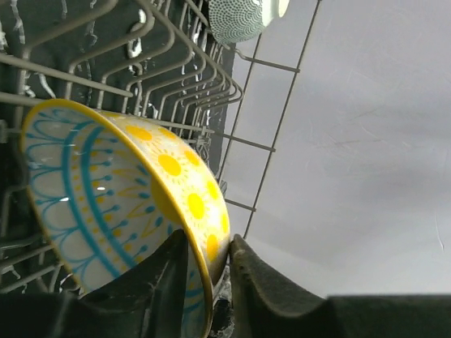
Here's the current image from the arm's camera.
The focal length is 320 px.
Robot gripper question: is the dish rack at [4, 254] within 3 inches of the fingertips in a straight line?
a) Yes
b) No
b)
To place the dish rack at [4, 254] at the yellow dotted bowl at [116, 181], which direction across the image would it travel, left or right?
a) right
b) left
a)
To get the yellow dotted bowl at [116, 181] onto the dish rack at [4, 254], is the required image direction down or up?
a) up
b) down
b)
